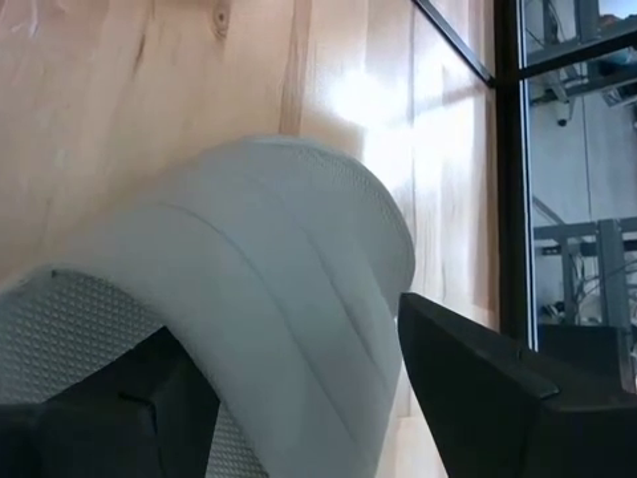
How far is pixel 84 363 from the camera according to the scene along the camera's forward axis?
0.363 feet

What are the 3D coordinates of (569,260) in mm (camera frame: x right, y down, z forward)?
(1565, 136, 2827)

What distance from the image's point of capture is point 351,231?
6.41 inches

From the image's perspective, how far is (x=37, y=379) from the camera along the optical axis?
0.337ft

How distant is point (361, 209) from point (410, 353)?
0.082 meters

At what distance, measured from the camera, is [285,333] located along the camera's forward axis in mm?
121

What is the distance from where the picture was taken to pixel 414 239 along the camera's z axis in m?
0.259

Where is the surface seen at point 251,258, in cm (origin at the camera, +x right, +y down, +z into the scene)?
(-1.9, 0.5, 11.9)

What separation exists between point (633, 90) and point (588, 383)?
395.6cm

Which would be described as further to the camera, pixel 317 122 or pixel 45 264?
pixel 317 122

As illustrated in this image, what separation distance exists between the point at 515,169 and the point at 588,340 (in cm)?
217.5

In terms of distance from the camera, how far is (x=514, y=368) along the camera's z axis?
2.78 inches

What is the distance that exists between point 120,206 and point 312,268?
6.3 centimetres

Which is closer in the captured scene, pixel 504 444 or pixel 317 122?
pixel 504 444

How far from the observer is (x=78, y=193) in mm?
120

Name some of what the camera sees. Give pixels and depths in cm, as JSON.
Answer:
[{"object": "wide strap", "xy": [285, 266], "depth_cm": 12.8}]

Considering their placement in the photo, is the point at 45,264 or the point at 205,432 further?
the point at 45,264

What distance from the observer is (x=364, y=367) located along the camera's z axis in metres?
0.143
